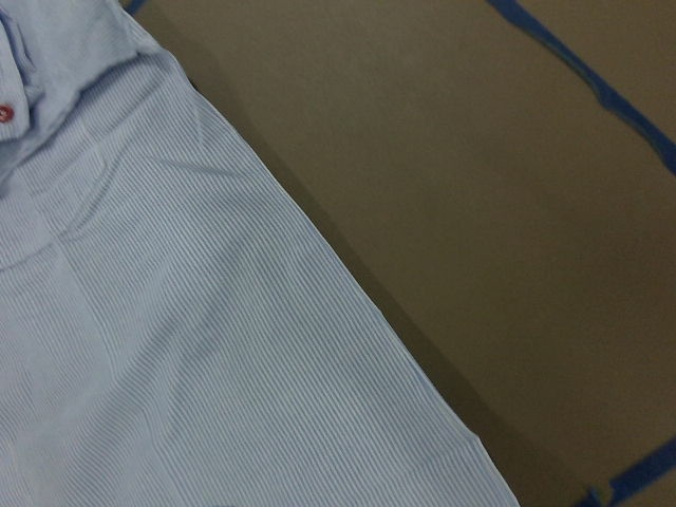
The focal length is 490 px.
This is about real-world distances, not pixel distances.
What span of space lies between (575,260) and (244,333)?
17.6 cm

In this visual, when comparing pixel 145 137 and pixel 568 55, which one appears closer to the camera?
pixel 568 55

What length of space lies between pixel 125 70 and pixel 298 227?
0.536ft

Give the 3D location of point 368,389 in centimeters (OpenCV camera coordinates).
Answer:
(1.5, 7.1, 25.2)

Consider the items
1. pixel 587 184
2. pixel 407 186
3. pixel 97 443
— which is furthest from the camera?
pixel 97 443

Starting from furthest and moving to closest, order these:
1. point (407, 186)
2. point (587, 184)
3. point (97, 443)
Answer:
point (97, 443)
point (407, 186)
point (587, 184)

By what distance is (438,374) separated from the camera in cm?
24.5

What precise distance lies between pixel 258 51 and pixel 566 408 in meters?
0.26

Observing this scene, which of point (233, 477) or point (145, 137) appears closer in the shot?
point (233, 477)

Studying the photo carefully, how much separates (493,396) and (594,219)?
0.10 meters

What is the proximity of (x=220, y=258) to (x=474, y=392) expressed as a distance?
0.16 metres

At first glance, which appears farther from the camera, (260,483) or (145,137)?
(145,137)

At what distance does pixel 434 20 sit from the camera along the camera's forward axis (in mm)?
264

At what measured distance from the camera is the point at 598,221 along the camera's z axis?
23.0 cm

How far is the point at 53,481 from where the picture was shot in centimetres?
29.1

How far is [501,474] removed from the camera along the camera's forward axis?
0.759 feet

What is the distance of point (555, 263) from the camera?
0.23 meters

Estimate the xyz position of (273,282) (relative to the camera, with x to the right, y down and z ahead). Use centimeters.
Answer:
(-3.7, 1.7, 27.3)

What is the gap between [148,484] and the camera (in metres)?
0.28

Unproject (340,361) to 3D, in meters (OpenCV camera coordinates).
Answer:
(0.001, 0.058, 0.258)

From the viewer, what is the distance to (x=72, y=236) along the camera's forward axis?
0.32 metres

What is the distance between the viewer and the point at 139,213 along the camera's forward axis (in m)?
0.30

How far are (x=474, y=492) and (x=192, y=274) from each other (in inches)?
7.37
